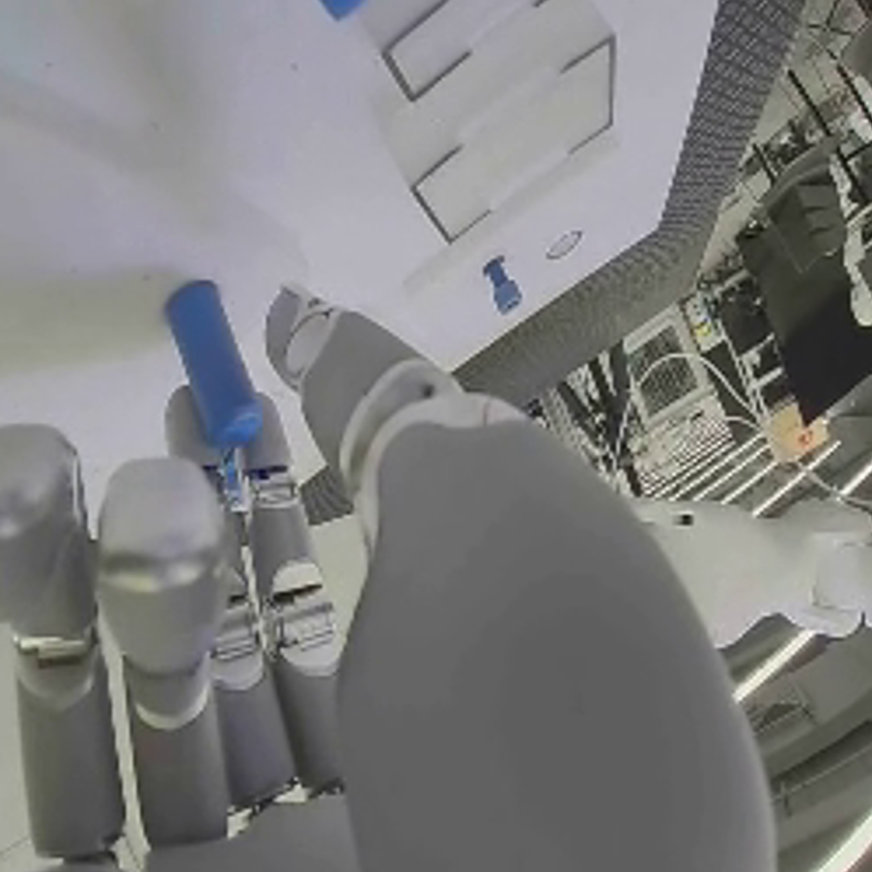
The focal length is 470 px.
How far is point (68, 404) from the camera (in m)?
0.15
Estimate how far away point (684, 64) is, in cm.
13.3
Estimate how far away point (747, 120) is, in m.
0.20
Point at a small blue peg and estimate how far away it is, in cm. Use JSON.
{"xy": [208, 341], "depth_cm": 12.4}
